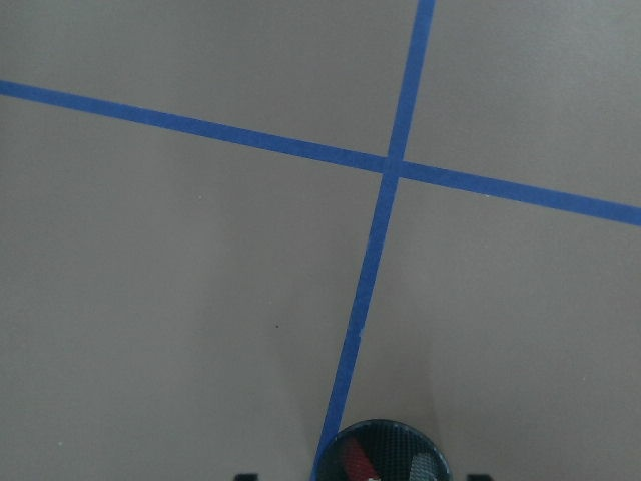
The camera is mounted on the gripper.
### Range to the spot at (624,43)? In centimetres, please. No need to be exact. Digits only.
26

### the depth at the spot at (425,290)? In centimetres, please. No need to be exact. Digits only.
28

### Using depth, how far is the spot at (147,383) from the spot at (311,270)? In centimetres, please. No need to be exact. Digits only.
14

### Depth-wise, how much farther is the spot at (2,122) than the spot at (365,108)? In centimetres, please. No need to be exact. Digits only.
4

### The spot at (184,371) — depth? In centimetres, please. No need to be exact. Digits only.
31

